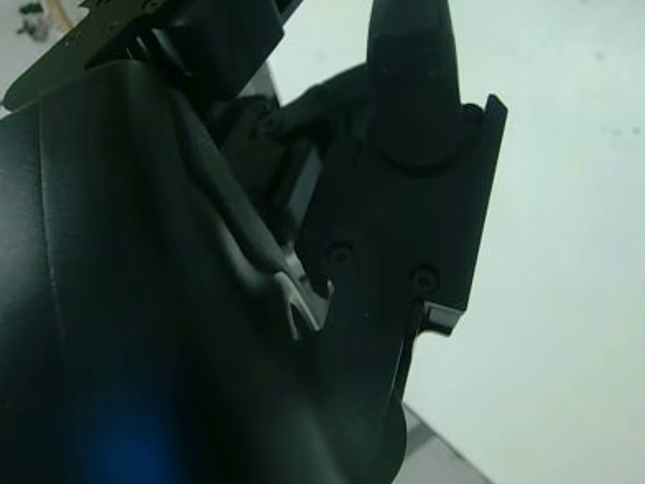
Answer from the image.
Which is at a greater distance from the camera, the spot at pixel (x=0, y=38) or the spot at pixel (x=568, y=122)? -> I think the spot at pixel (x=0, y=38).
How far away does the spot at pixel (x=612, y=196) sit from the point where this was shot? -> 10.4 inches.
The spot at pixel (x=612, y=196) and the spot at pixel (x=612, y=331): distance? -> Roughly 3.8 inches in a straight line.
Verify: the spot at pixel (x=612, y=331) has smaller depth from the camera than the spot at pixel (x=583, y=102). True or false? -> false
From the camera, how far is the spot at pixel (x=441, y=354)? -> The camera is 21.7 inches from the spot at pixel (x=441, y=354).
